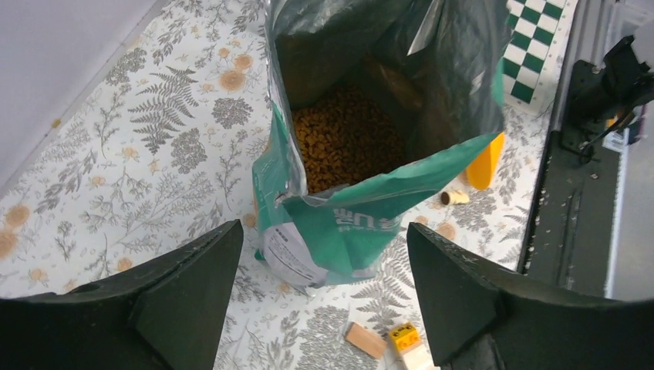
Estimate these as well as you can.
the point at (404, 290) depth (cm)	46.2
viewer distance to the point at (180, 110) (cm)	51.8
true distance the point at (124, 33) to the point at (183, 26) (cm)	9.6
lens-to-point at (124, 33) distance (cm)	55.2
